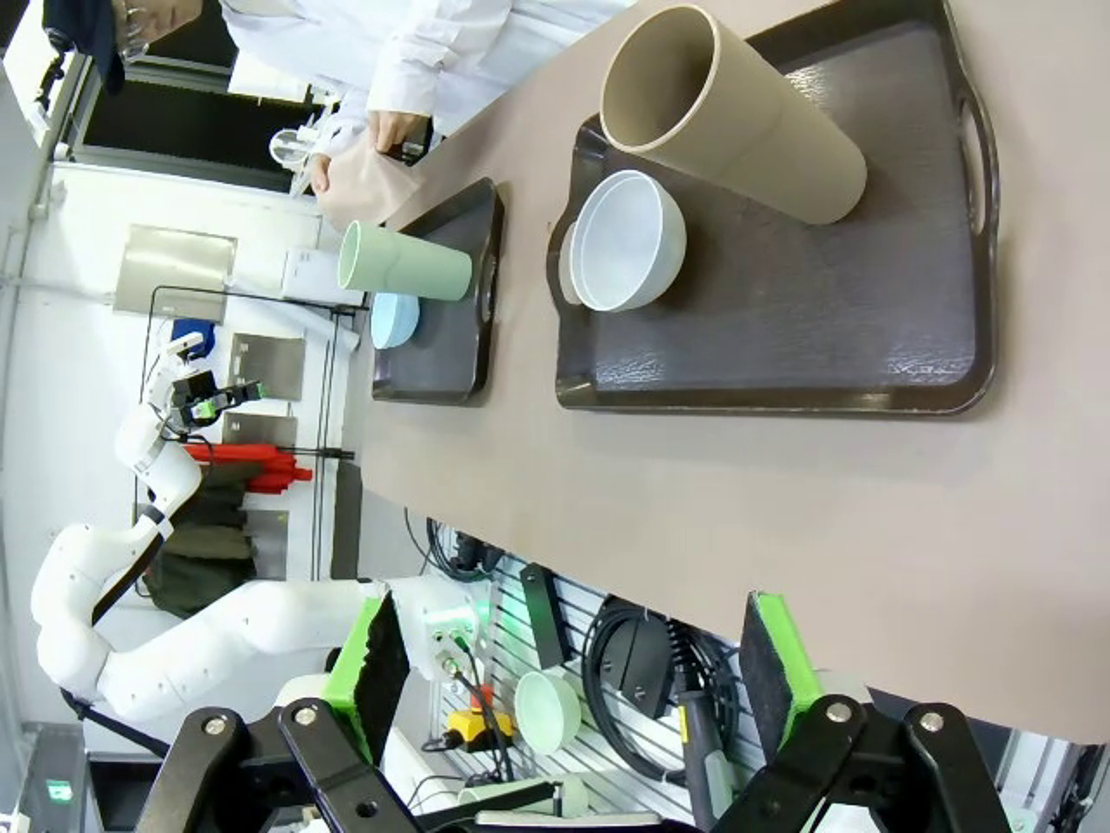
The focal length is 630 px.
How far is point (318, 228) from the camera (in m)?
3.97
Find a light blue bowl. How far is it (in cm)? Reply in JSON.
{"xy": [394, 316], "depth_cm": 88.5}
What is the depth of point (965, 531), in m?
0.29
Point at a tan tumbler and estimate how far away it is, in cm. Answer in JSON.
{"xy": [737, 113], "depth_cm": 26.5}
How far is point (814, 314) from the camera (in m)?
0.38
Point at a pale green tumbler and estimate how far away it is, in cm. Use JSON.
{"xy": [378, 259], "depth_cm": 70.7}
